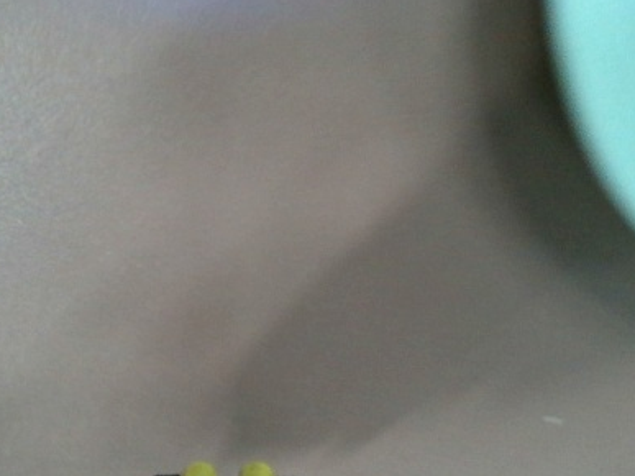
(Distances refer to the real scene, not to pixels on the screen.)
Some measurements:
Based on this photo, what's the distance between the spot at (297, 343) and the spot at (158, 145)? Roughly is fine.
Just about 7 cm.
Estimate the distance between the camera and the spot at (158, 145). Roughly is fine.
Maybe 16 cm.
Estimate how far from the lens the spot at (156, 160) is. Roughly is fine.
The spot at (156, 160) sits about 16 cm away.
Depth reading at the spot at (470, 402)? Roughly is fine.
The depth is 19 cm.
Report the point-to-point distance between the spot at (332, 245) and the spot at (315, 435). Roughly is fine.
About 6 cm, straight-line.
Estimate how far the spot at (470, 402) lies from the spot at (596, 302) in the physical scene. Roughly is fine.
My estimate is 5 cm.
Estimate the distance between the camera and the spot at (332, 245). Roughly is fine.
That's 17 cm.
